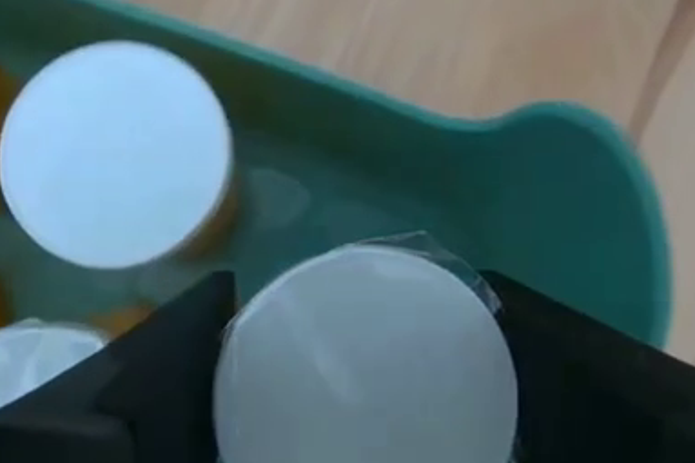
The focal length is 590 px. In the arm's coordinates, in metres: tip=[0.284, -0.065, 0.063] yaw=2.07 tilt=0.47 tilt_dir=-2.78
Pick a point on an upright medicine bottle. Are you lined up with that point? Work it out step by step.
Upright medicine bottle: at (365, 374)
Spot straight below the gripper: (358, 300)
Error right in the image: about -0.003 m
Error up in the image: about -0.010 m
Image right, in the arm's axes = (cos(yaw), sin(yaw)) = (cos(2.07), sin(2.07)) = (-0.479, 0.878)
Image up, in the arm's axes = (-sin(yaw), cos(yaw)) = (-0.878, -0.479)
Move = error right * image right + error up * image up = -0.003 * (-0.479, 0.878) + (-0.010) * (-0.878, -0.479) = (0.010, 0.002) m
Target = tip + move = (0.284, -0.065) + (0.010, 0.002) = (0.294, -0.063) m
Distance to move = sqrt(0.010^2 + 0.002^2) = 0.010 m
Lined up (within 0.02 m)? 0.010 < 0.02, so yes
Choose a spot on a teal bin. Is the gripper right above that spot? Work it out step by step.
Teal bin: at (572, 211)
Spot straight below the gripper: (358, 300)
Error right in the image: about 0.046 m
Error up in the image: about 0.017 m
Image right, in the arm's axes = (cos(yaw), sin(yaw)) = (cos(2.07), sin(2.07)) = (-0.479, 0.878)
Image up, in the arm's axes = (-sin(yaw), cos(yaw)) = (-0.878, -0.479)
Move = error right * image right + error up * image up = 0.046 * (-0.479, 0.878) + 0.017 * (-0.878, -0.479) = (-0.037, 0.032) m
Target = tip + move = (0.284, -0.065) + (-0.037, 0.032) = (0.247, -0.033) m
Distance to move = sqrt((-0.037)^2 + 0.032^2) = 0.049 m
Lined up (within 0.02 m)? 0.049 >= 0.02, so no
